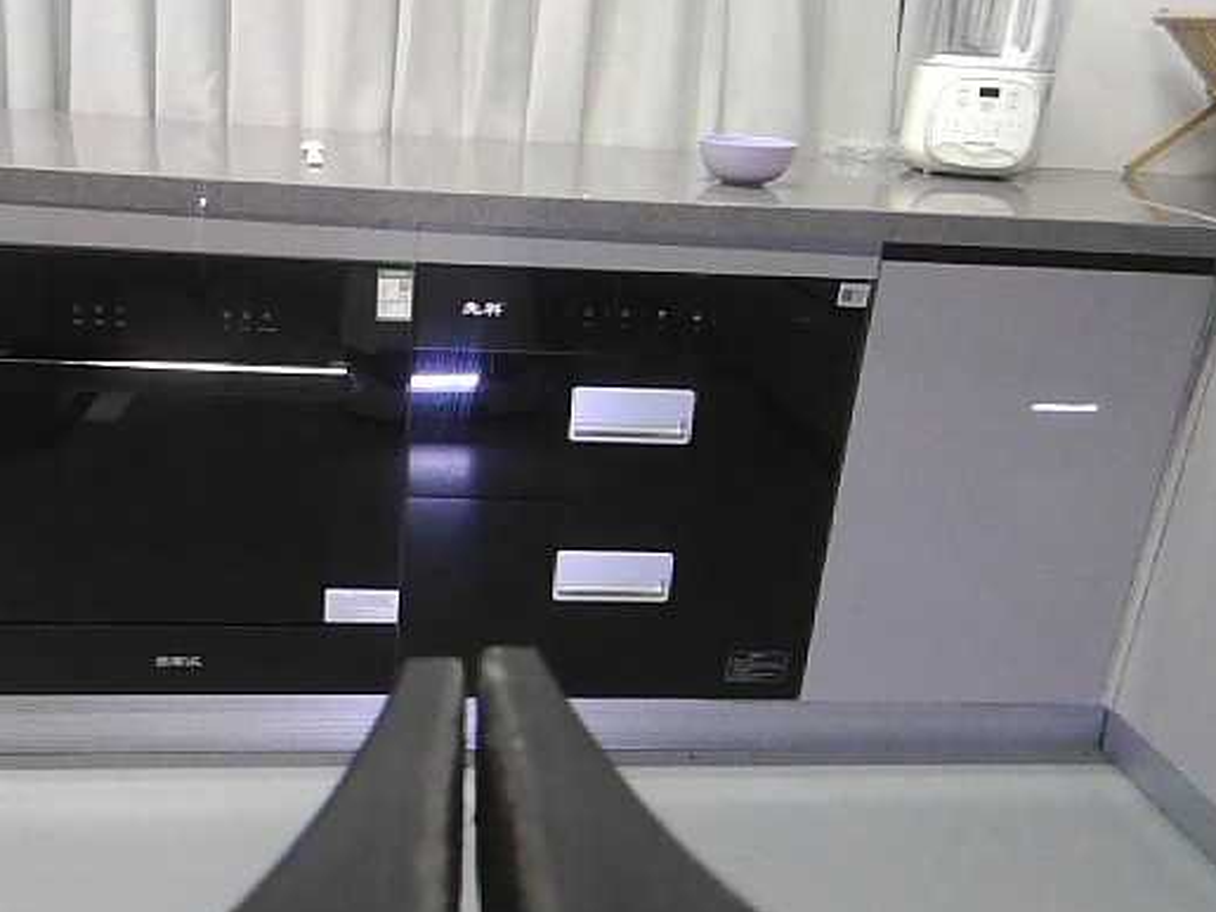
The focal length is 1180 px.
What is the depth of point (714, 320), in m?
1.49
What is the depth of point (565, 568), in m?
1.60
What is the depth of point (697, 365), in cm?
151.1
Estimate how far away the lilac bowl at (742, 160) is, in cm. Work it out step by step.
Physical span ≈ 11.6 cm
Endpoints: (701, 158), (790, 164)
Span in pixels = √((790 - 701)² + (164 - 158)²) = 89 px
Depth = focal length × physical span / span in pixels = 1180 × 11.6 / 89 = 153.8 cm
